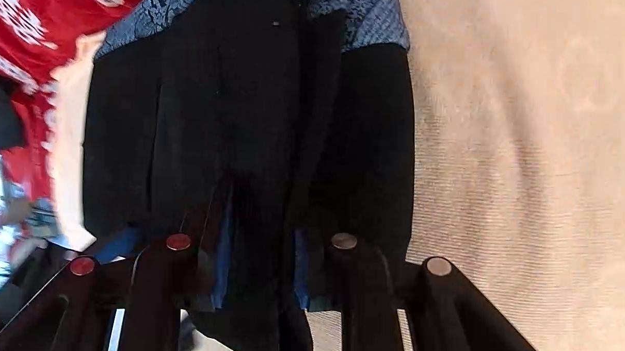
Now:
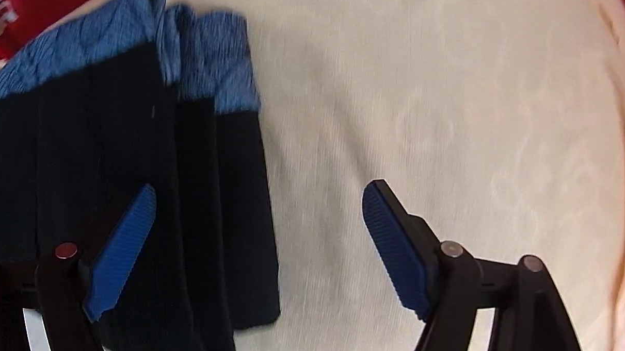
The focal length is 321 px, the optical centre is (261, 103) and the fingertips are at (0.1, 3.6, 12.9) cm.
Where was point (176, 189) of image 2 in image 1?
[299, 119]
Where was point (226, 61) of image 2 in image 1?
out of view
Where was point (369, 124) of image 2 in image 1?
[530, 72]
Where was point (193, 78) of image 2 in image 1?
out of view
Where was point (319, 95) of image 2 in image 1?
[473, 38]
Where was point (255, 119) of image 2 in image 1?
[404, 60]
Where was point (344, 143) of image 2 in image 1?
[500, 93]
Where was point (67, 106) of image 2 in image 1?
[189, 36]
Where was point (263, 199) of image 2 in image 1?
[406, 152]
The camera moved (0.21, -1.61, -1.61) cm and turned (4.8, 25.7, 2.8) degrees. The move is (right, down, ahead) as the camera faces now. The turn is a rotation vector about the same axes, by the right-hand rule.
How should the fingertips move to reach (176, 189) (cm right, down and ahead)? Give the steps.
Match in image 1: (299, 119)
Lens distortion: too large to triangulate
Depth ≈ 11.9 cm
Right of the camera ≈ -3.3 cm
Down from the camera ≈ 3.3 cm
Offset = (right, down, depth) - fingertips = (-3.3, 3.3, 11.9) - (0.1, 3.6, 12.9) = (-3.4, -0.3, -1.0) cm
Would closing now pinch that exact spot? maybe
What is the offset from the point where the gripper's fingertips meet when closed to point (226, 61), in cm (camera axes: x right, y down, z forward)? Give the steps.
Match in image 1: out of view, so can't triangulate
Depth ≈ 14.7 cm
Right of the camera = (x - centre x) × depth / focal length = (226 - 261) × 14.7 / 321 = -1.6 cm
Down from the camera = (y - centre y) × depth / focal length = (61 - 103) × 14.7 / 321 = -1.9 cm
Offset = (right, down, depth) - fingertips = (-1.6, -1.9, 14.7) - (0.1, 3.6, 12.9) = (-1.7, -5.5, 1.8) cm
Would closing now pinch that exact spot? no
